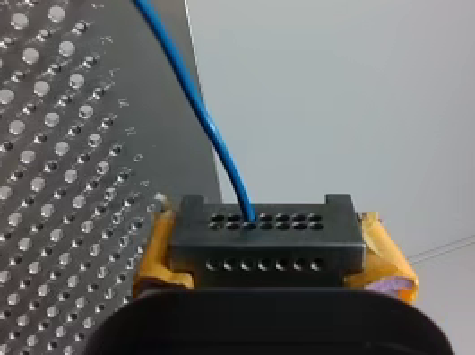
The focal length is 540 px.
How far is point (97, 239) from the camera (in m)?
0.370
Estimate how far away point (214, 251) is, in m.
0.110
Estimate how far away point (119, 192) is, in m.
0.360
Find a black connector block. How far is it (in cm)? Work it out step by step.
Position in the image: (266, 235)
Opposite edges: (169, 240), (362, 240)
Size in the image = 362 - 169 = 193 px
True size: about 4.0 cm
Distance from the camera = focal length * true size / size in the image = 540 * 4.0 / 193 = 11.2 cm
